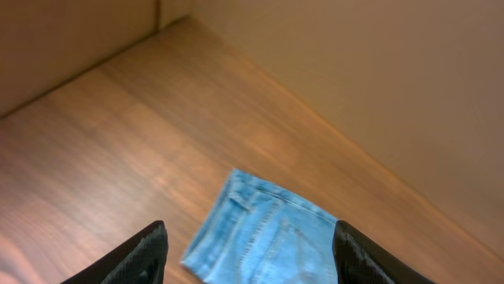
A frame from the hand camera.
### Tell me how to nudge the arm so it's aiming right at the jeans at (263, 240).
0.019 m to the right, then 0.278 m down

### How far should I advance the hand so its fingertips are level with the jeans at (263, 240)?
approx. 0.256 m

